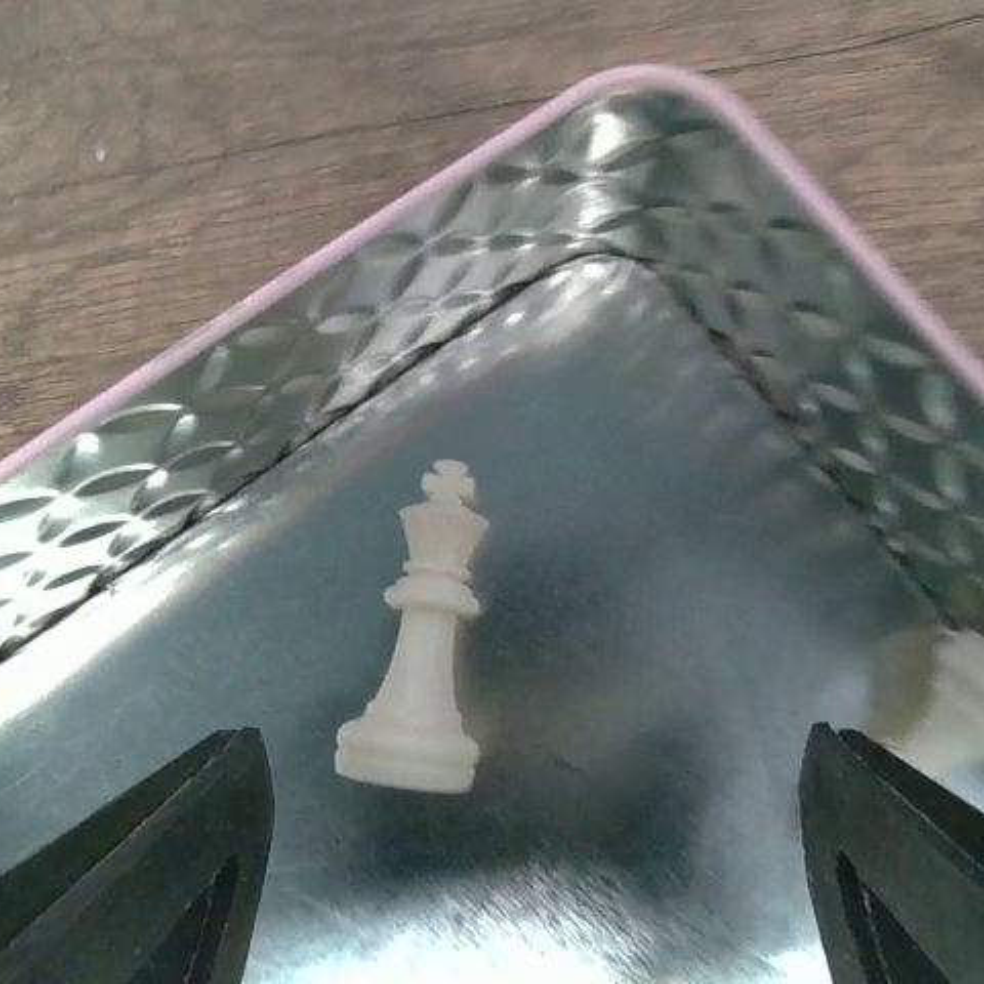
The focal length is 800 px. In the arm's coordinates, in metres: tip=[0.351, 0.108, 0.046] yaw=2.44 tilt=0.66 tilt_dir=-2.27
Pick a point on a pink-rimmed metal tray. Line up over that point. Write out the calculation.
Pink-rimmed metal tray: pixel (741, 456)
Spot straight below the gripper: (534, 757)
Error right in the picture ≈ 0.034 m
Error up in the picture ≈ 0.047 m
Picture right, in the arm's axes = (cos(yaw), sin(yaw)) = (cos(2.44), sin(2.44)) = (-0.764, 0.645)
Picture up, in the arm's axes = (-sin(yaw), cos(yaw)) = (-0.645, -0.764)
Move = error right × picture right + error up × picture up = 0.034 × (-0.764, 0.645) + 0.047 × (-0.645, -0.764) = (-0.056, -0.014) m
Goal = tip + move = (0.351, 0.108) + (-0.056, -0.014) = (0.295, 0.094) m
Length of the move = √((-0.056)² + (-0.014)²) = 0.058 m
Already lined up (within 0.02 m)? 0.058 ≥ 0.02, so no
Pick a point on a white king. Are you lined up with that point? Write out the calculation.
White king: pixel (408, 743)
Spot straight below the gripper: (534, 757)
Error right in the picture ≈ -0.016 m
Error up in the picture ≈ 0.003 m
Picture right, in the arm's axes = (cos(yaw), sin(yaw)) = (cos(2.44), sin(2.44)) = (-0.764, 0.645)
Picture up, in the arm's axes = (-sin(yaw), cos(yaw)) = (-0.645, -0.764)
Move = error right × picture right + error up × picture up = -0.016 × (-0.764, 0.645) + 0.003 × (-0.645, -0.764) = (0.010, -0.013) m
Goal = tip + move = (0.351, 0.108) + (0.010, -0.013) = (0.361, 0.095) m
Length of the move = √(0.010² + (-0.013)²) = 0.016 m
Lined up (within 0.02 m)? 0.016 < 0.02, so yes
